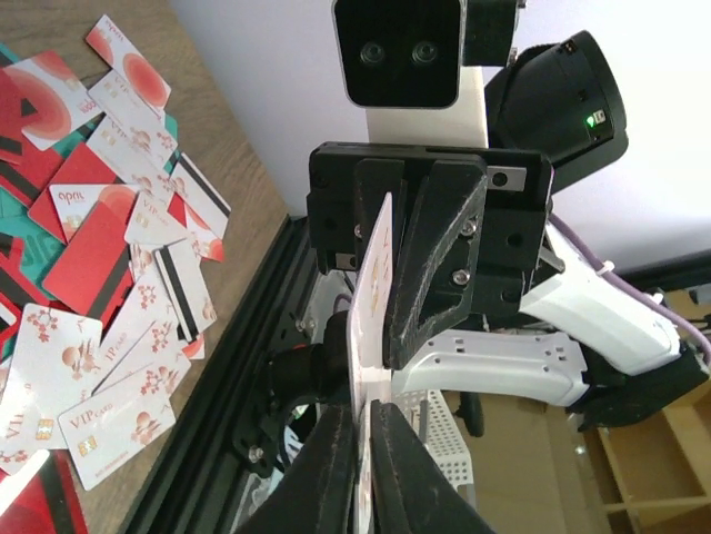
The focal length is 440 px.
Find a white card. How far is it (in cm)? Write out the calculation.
Pixel: (122, 419)
Endpoints: (71, 454), (168, 398)
Span in pixels = sqrt((168 - 71)^2 + (454 - 398)^2) = 112 px
Real span: about 8.2 cm
Depth = focal length * real span / span in pixels = 440 * 8.2 / 112 = 32.2 cm
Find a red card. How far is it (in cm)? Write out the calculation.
Pixel: (90, 278)
Endpoints: (69, 244), (130, 285)
Span in pixels = sqrt((130 - 69)^2 + (285 - 244)^2) = 73 px
Real span: about 5.4 cm
Depth = focal length * real span / span in pixels = 440 * 5.4 / 73 = 32.5 cm
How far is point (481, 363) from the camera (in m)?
0.414
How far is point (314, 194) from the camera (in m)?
0.188
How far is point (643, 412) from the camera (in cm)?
41.0
